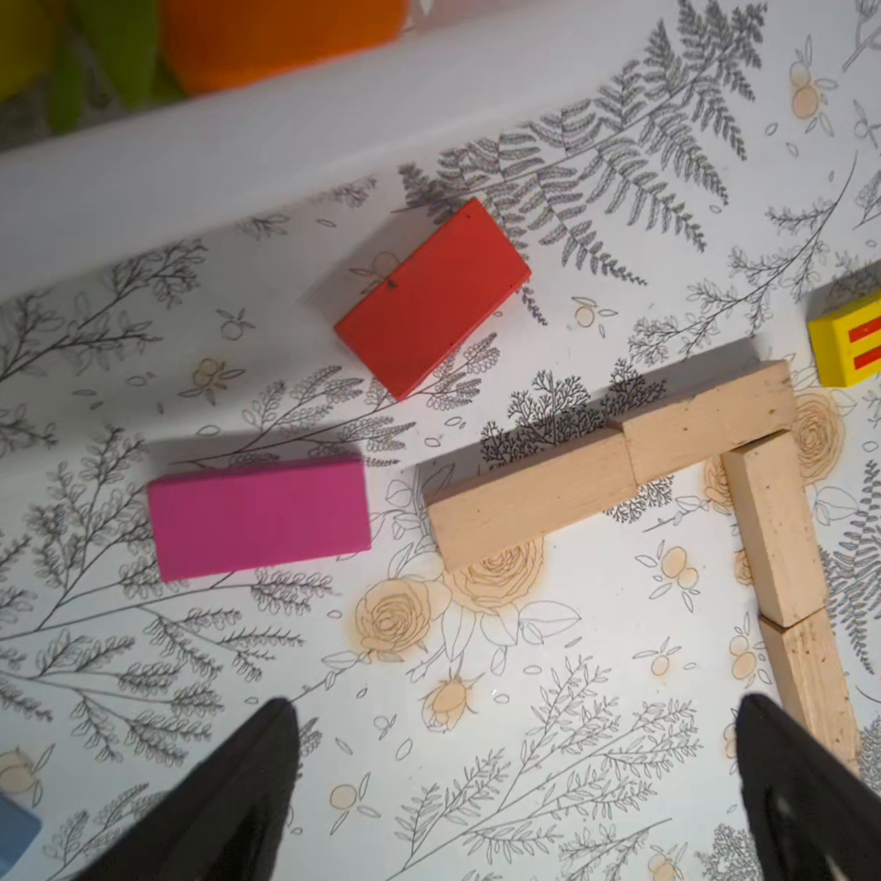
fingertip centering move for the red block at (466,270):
1.4 centimeters to the left / 6.1 centimeters up.
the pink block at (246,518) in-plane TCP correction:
8.0 centimeters to the left / 0.0 centimeters up.
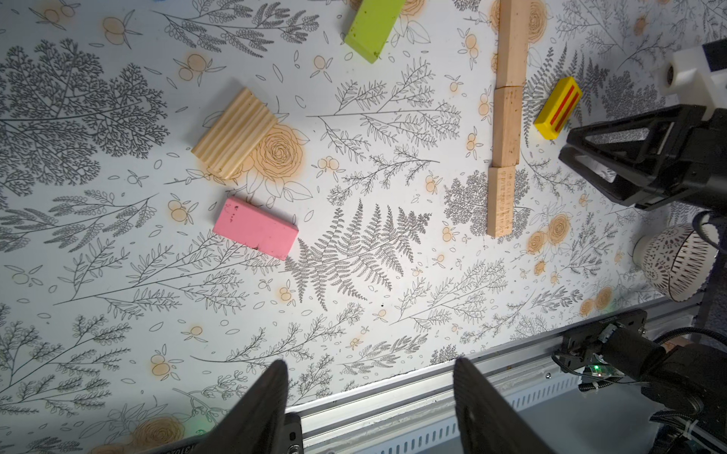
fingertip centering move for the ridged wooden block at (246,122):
9.0 centimeters to the left / 6.7 centimeters up.
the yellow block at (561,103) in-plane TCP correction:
21.7 centimeters to the right / 7.4 centimeters up.
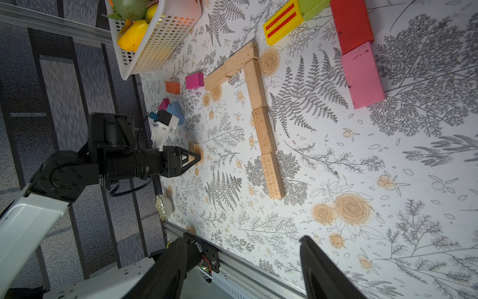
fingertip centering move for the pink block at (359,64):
12.9 centimeters to the right / 8.4 centimeters up.
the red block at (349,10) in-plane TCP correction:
11.7 centimeters to the right / 13.4 centimeters up.
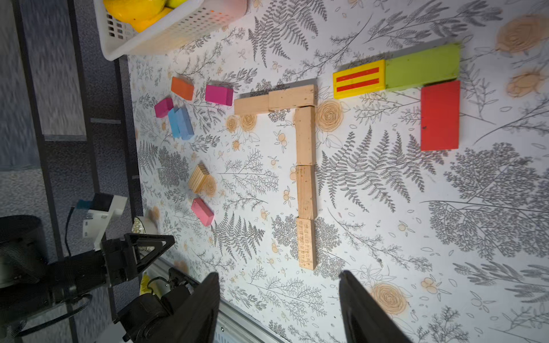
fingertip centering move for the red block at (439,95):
15.8 centimeters to the right / 6.7 centimeters up.
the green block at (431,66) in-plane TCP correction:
15.1 centimeters to the right / 9.1 centimeters up.
